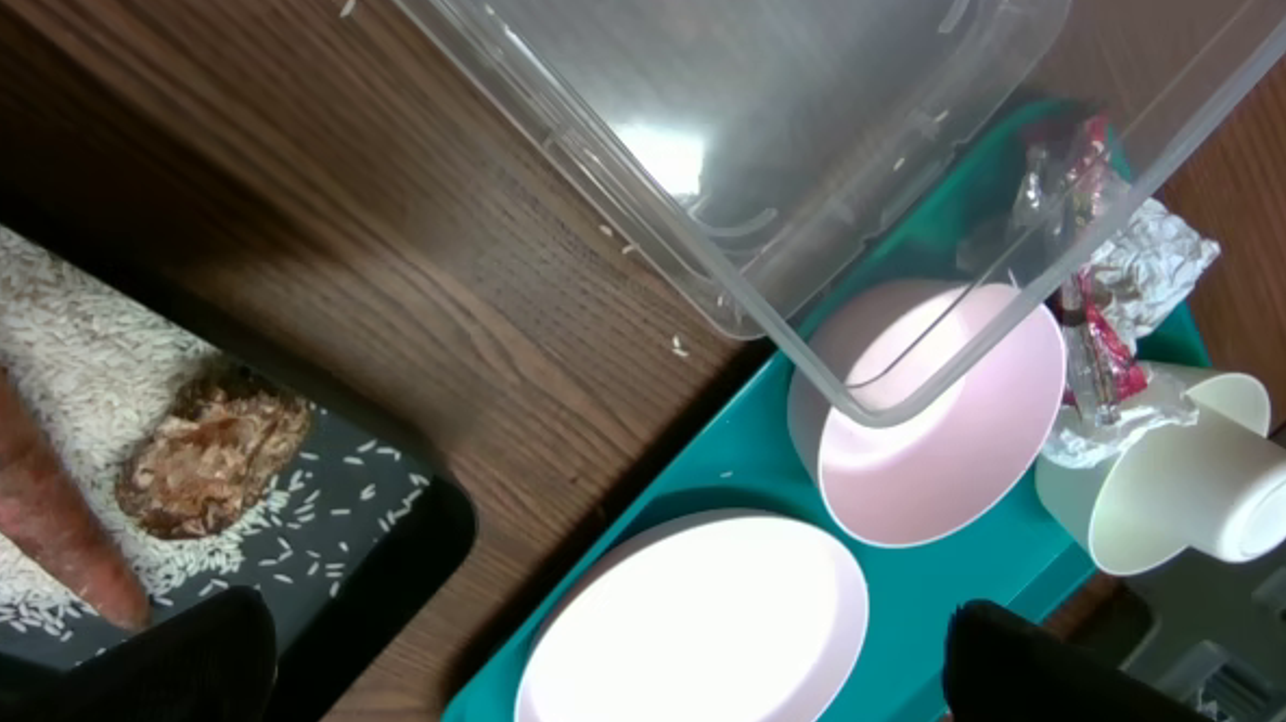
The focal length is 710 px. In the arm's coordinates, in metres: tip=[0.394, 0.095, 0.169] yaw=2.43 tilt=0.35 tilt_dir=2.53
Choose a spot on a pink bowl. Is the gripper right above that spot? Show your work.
Pink bowl: pixel (909, 480)
Where the gripper would land: (440, 280)
Offset right in the picture ≈ 0.205 m
Offset up in the picture ≈ -0.109 m
Picture right, in the arm's axes = (cos(yaw), sin(yaw)) = (cos(2.43), sin(2.43)) = (-0.757, 0.653)
Picture up, in the arm's axes = (-sin(yaw), cos(yaw)) = (-0.653, -0.757)
Move = offset right × picture right + offset up × picture up = 0.205 × (-0.757, 0.653) + (-0.109) × (-0.653, -0.757) = (-0.084, 0.216) m
Target = tip + move = (0.394, 0.095) + (-0.084, 0.216) = (0.310, 0.311) m
Length of the move = √((-0.084)² + 0.216²) = 0.232 m
Lined up (within 0.02 m)? 0.232 ≥ 0.02, so no
